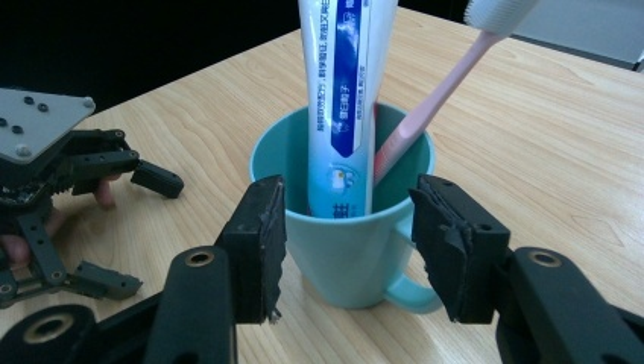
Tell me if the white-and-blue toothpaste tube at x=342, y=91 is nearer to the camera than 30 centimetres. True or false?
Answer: True
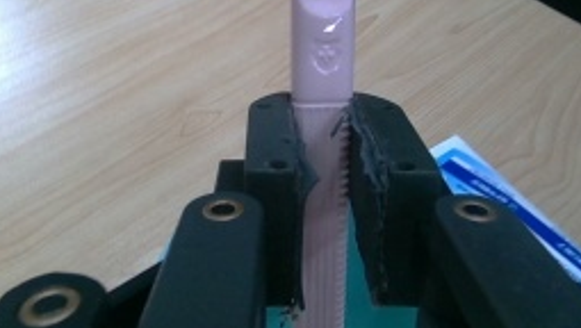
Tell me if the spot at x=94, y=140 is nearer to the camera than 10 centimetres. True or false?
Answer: False
